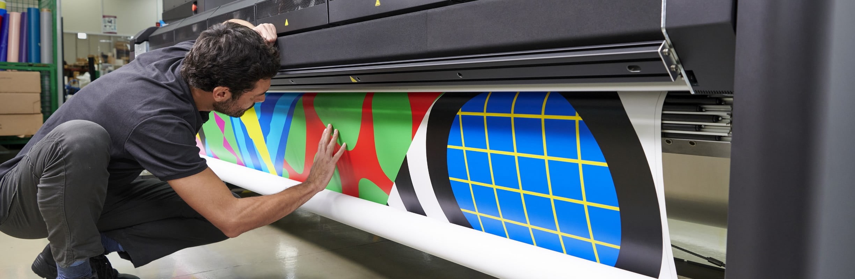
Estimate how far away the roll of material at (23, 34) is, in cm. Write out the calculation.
Edges: (23, 12), (23, 62)
True size ≈ 37.1 cm
Size in the image = 62 − 12 = 50 px
Focal length ≈ 530 px
Depth = focal length × true size ÷ size in the image = 530 × 37.1 ÷ 50 = 393.3 cm
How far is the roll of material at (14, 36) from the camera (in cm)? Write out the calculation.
Edges: (15, 11), (12, 62)
True size ≈ 36.6 cm
Size in the image = √((15 − 12)² + (62 − 11)²) = 51 px
Depth = focal length × true size ÷ size in the image = 530 × 36.6 ÷ 51 = 380.4 cm
